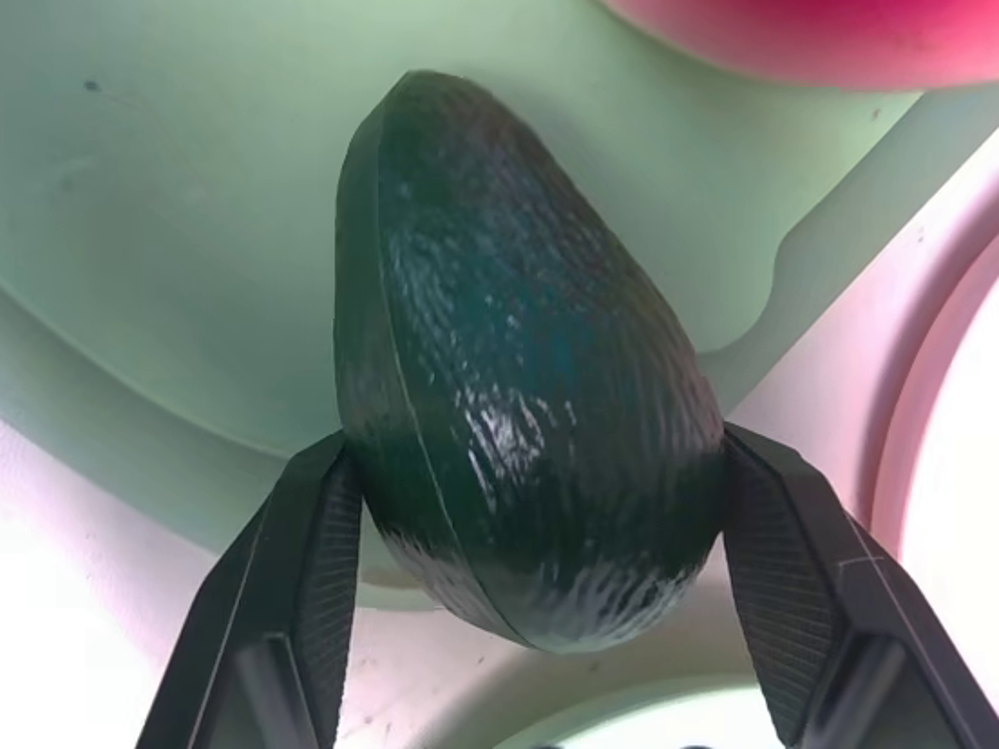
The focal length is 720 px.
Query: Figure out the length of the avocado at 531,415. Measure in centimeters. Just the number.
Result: 8.1
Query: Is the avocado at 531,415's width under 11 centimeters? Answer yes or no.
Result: Yes.
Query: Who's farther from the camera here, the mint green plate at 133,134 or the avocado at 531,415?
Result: mint green plate
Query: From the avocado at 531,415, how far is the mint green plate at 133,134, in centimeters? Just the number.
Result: 8.9
